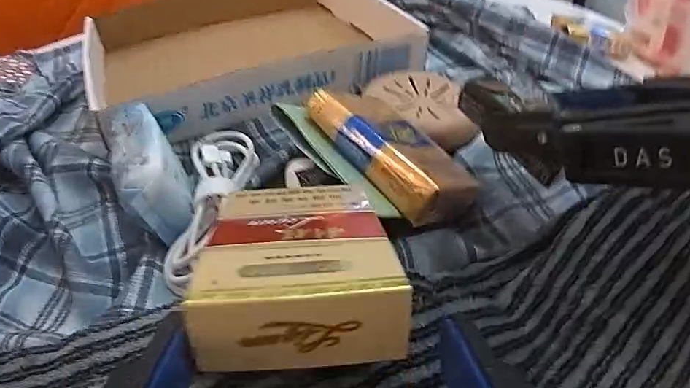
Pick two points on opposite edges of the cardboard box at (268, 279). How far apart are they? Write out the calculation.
Real size ≈ 5.4 cm
Edges: (191, 284), (403, 272)
Apparent size = sqrt((403 - 191)^2 + (284 - 272)^2) = 212 px
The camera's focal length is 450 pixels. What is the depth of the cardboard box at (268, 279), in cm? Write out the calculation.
Depth = focal length * real size / apparent size = 450 * 5.4 / 212 = 11.5 cm
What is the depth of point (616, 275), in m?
0.146
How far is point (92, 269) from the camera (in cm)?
19.7
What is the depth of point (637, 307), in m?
0.128
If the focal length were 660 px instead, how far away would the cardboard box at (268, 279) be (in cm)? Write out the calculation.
Depth = focal length * real size / apparent size = 660 * 5.4 / 212 = 16.8 cm
